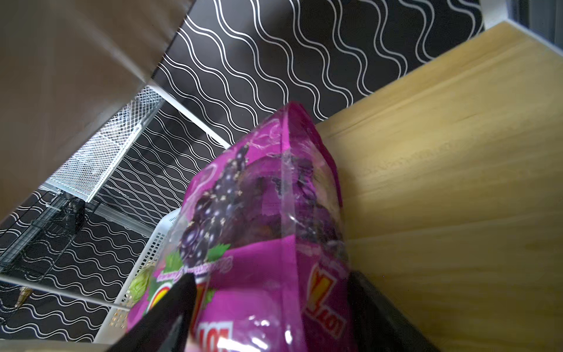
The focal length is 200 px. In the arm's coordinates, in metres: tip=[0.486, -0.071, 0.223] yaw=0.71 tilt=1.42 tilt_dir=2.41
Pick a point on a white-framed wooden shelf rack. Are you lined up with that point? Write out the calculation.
White-framed wooden shelf rack: pixel (441, 152)
Where the gripper would land if it went straight down: (269, 282)
Offset right in the picture ≈ 0.101 m
Offset up in the picture ≈ 0.055 m
Picture right, in the arm's axes = (cos(yaw), sin(yaw)) = (cos(0.71), sin(0.71)) = (0.758, 0.652)
Picture up, in the arm's axes = (-sin(yaw), cos(yaw)) = (-0.652, 0.758)
Move = offset right * picture right + offset up * picture up = 0.101 * (0.758, 0.652) + 0.055 * (-0.652, 0.758) = (0.041, 0.108) m
New position = tip + move = (0.486, -0.071) + (0.041, 0.108) = (0.527, 0.037) m
Length of the move = sqrt(0.041^2 + 0.108^2) = 0.116 m
Lined up (within 0.02 m)? 0.116 >= 0.02, so no
